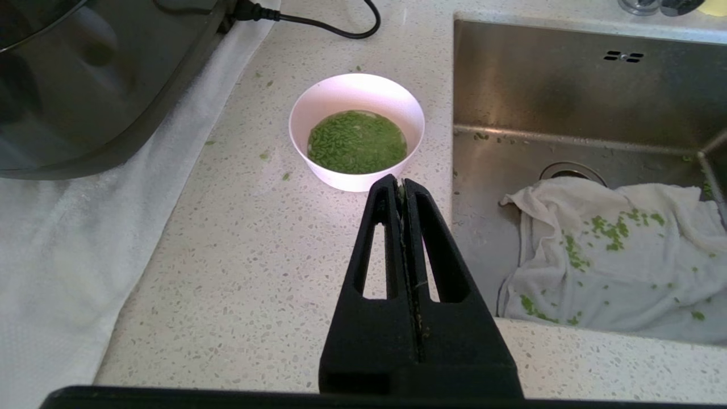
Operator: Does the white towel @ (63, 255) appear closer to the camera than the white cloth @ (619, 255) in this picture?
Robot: yes
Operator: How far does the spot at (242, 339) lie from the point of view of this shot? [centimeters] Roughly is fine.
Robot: I'd say 25 cm.
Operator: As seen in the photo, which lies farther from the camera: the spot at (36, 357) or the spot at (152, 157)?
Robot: The spot at (152, 157) is further.
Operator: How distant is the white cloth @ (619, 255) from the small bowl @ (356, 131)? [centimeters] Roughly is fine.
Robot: Approximately 39 cm.
